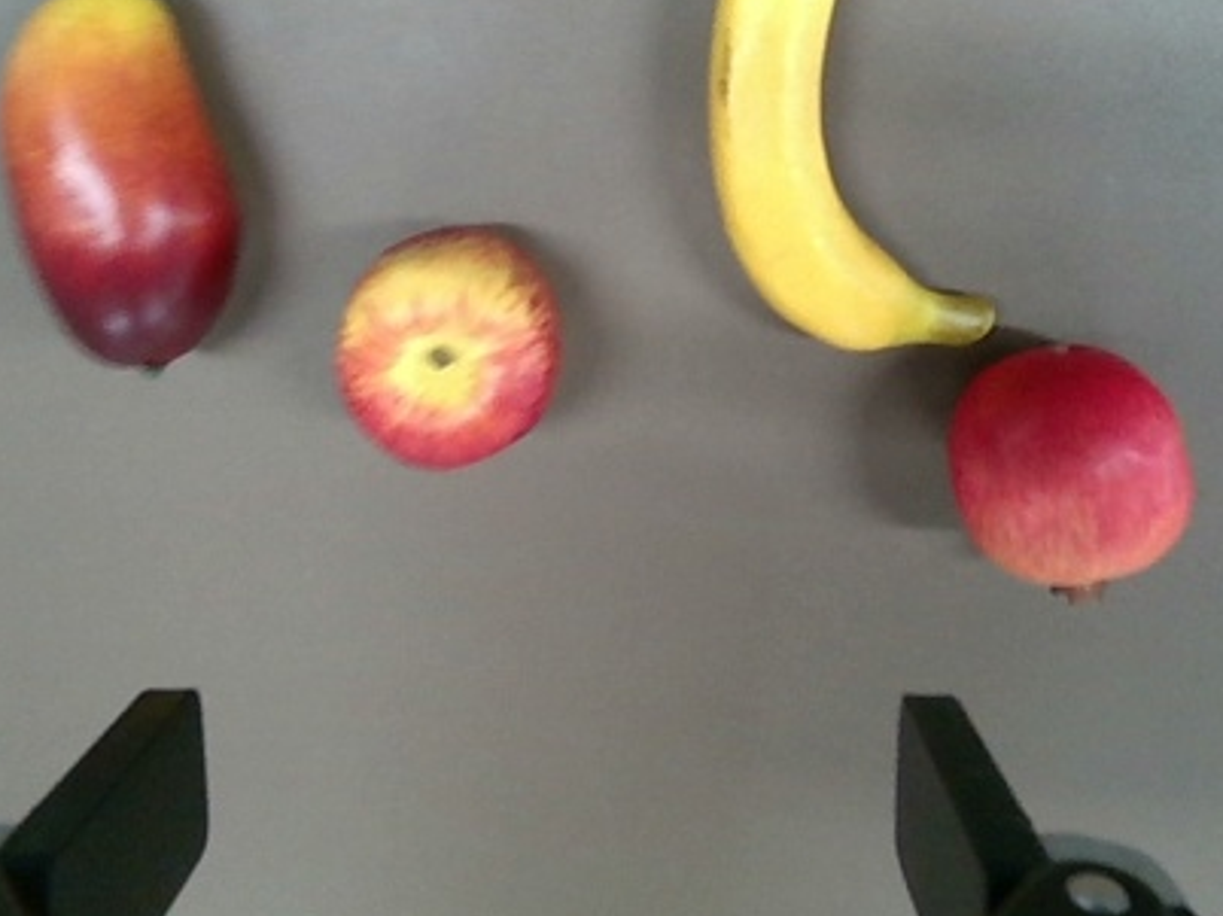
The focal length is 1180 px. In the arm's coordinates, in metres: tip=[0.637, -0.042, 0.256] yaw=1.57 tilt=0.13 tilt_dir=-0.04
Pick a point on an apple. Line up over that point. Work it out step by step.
Apple: at (448, 348)
Spot straight below the gripper: (598, 330)
Offset right in the picture ≈ -0.043 m
Offset up in the picture ≈ 0.010 m
Picture right, in the arm's axes = (cos(yaw), sin(yaw)) = (cos(1.57), sin(1.57)) = (0.001, 1.000)
Picture up, in the arm's axes = (-sin(yaw), cos(yaw)) = (-1.000, 0.001)
Move = offset right · picture right + offset up · picture up = -0.043 · (0.001, 1.000) + 0.010 · (-1.000, 0.001) = (-0.010, -0.043) m
Target = tip + move = (0.637, -0.042) + (-0.010, -0.043) = (0.627, -0.085) m
Distance to move = √((-0.010)² + (-0.043)²) = 0.044 m
Lined up to begin with (within 0.02 m)? 0.044 ≥ 0.02, so no
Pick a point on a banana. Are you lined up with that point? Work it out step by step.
Banana: at (786, 86)
Spot straight below the gripper: (598, 330)
Offset right in the picture ≈ 0.060 m
Offset up in the picture ≈ 0.085 m
Picture right, in the arm's axes = (cos(yaw), sin(yaw)) = (cos(1.57), sin(1.57)) = (0.001, 1.000)
Picture up, in the arm's axes = (-sin(yaw), cos(yaw)) = (-1.000, 0.001)
Move = offset right · picture right + offset up · picture up = 0.060 · (0.001, 1.000) + 0.085 · (-1.000, 0.001) = (-0.085, 0.060) m
Target = tip + move = (0.637, -0.042) + (-0.085, 0.060) = (0.552, 0.018) m
Distance to move = √((-0.085)² + 0.060²) = 0.104 m
Lined up (within 0.02 m)? 0.104 ≥ 0.02, so no
